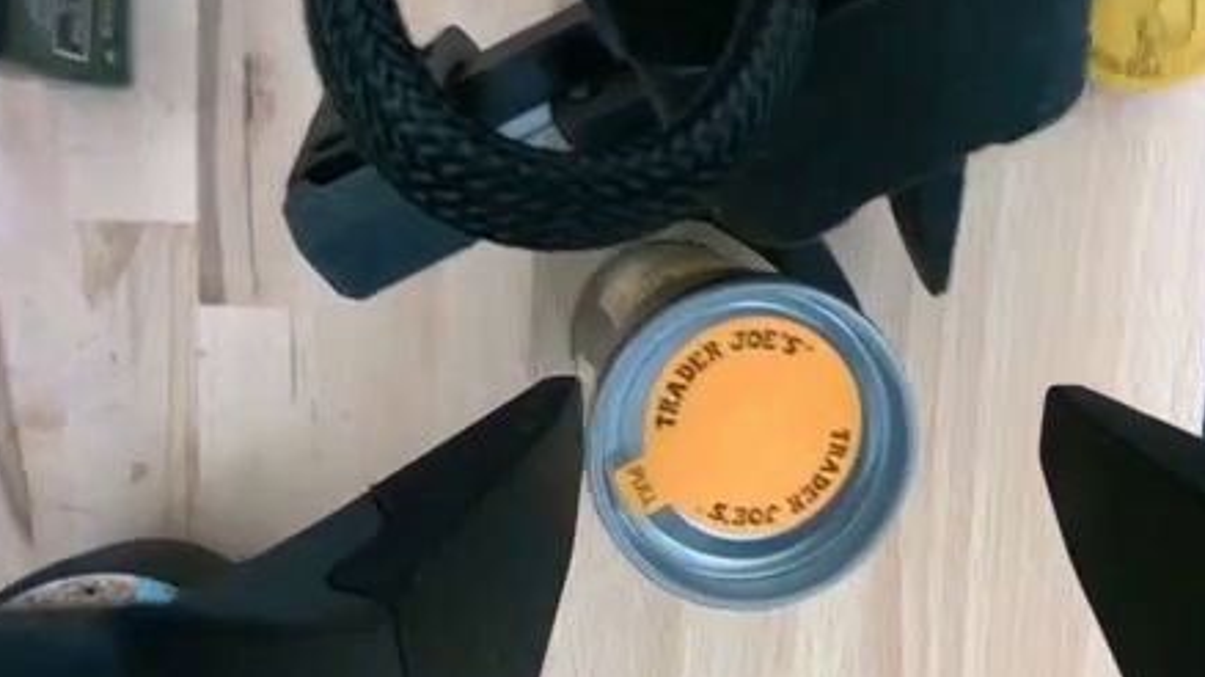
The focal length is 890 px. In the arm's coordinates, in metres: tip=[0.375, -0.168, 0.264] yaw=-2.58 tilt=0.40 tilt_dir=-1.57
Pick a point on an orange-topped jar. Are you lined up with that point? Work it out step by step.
Orange-topped jar: pixel (749, 452)
Where the gripper would land: (780, 393)
Offset right in the image ≈ -0.004 m
Offset up in the image ≈ -0.008 m
Image right, in the arm's axes = (cos(yaw), sin(yaw)) = (cos(-2.58), sin(-2.58)) = (-0.846, -0.533)
Image up, in the arm's axes = (-sin(yaw), cos(yaw)) = (0.533, -0.846)
Move = offset right × image right + offset up × image up = -0.004 × (-0.846, -0.533) + (-0.008) × (0.533, -0.846) = (-0.001, 0.009) m
Target = tip + move = (0.375, -0.168) + (-0.001, 0.009) = (0.374, -0.159) m
Distance to move = √((-0.001)² + 0.009²) = 0.009 m
Lined up (within 0.02 m)? 0.009 < 0.02, so yes
